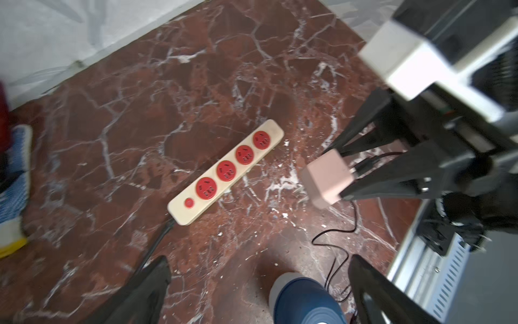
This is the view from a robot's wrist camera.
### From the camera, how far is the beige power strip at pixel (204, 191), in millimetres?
~314 millimetres.

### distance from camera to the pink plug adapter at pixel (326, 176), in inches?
~7.0 inches.

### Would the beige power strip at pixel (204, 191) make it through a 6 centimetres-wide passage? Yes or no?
Yes.

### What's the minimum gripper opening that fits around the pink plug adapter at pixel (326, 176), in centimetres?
~4.6 centimetres.

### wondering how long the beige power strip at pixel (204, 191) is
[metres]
~0.249 metres.

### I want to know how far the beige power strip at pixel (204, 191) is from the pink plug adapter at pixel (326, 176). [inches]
~8.4 inches.

